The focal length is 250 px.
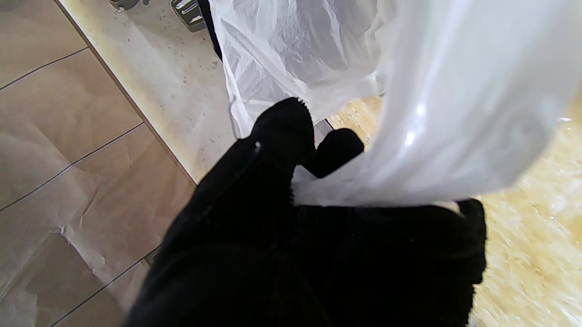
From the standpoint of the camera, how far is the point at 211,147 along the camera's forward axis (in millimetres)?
542

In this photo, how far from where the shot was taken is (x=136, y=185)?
0.495 meters

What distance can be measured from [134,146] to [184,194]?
14.3 centimetres

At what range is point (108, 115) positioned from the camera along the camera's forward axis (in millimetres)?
516

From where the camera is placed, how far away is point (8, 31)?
51.8 centimetres

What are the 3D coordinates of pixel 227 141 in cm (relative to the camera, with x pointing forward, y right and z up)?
(55.1, -13.6, 5.7)

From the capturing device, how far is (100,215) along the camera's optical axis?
0.471 meters

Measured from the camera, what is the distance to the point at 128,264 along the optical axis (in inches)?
18.33

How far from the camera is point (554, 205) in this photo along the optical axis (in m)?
0.219

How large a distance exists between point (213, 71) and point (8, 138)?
0.422 metres

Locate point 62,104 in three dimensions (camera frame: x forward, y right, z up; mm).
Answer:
(505, -466, 129)

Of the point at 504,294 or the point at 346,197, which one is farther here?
the point at 504,294

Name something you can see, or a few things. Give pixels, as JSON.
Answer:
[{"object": "white film", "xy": [423, 149]}]

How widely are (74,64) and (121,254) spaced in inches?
16.45

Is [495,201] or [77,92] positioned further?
[77,92]

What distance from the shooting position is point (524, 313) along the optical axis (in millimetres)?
354

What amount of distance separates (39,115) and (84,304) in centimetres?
38.0

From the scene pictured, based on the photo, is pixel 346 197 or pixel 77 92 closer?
pixel 346 197
